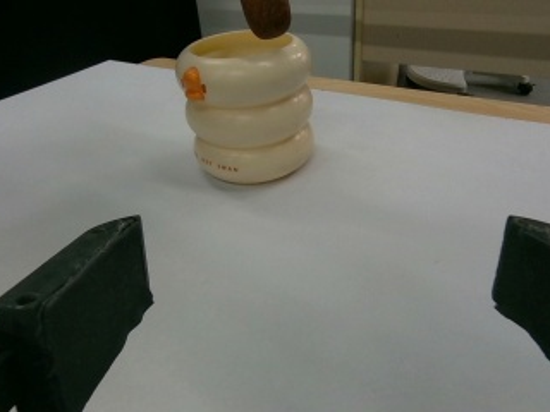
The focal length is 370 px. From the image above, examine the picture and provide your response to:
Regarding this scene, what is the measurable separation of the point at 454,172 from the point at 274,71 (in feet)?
0.538

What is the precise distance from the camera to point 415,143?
337 millimetres

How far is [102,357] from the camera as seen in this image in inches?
2.85

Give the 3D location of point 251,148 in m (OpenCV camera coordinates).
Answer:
(-0.017, -0.044, 0.284)

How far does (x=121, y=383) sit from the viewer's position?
0.590ft

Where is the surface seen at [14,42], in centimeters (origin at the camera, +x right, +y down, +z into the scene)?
(-62.0, -39.2, 90.4)

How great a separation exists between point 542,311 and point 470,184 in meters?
0.225

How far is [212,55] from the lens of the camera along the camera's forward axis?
0.977 ft

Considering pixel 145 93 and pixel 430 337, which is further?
pixel 145 93

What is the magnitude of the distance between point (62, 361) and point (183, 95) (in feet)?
1.517

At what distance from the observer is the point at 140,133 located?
0.404 metres

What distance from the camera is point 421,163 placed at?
1.011 ft

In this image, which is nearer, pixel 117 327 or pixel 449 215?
pixel 117 327

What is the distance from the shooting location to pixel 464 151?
318mm

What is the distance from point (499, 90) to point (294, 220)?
196.1 centimetres

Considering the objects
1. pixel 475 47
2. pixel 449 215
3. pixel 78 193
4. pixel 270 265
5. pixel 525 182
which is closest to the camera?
pixel 270 265

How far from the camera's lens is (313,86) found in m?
0.498

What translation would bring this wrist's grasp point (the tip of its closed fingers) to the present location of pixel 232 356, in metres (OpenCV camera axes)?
(-0.033, 0.068, 0.074)

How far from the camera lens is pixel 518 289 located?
3.33 inches

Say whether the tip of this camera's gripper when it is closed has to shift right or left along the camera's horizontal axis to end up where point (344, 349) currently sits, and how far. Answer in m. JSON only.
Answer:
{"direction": "right", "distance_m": 0.022}

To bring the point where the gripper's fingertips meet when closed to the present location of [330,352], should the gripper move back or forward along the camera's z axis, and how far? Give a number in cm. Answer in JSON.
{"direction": "forward", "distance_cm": 7.0}

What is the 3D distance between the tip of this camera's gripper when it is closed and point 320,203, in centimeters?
16.8

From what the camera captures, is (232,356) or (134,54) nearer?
(232,356)

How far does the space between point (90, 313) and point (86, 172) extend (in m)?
0.314

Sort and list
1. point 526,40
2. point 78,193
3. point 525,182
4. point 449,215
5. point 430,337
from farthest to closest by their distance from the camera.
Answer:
point 526,40 > point 78,193 > point 525,182 > point 449,215 > point 430,337

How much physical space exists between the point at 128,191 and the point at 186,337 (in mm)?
161

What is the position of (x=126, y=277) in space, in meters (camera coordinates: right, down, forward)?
(-0.031, 0.015, 0.080)
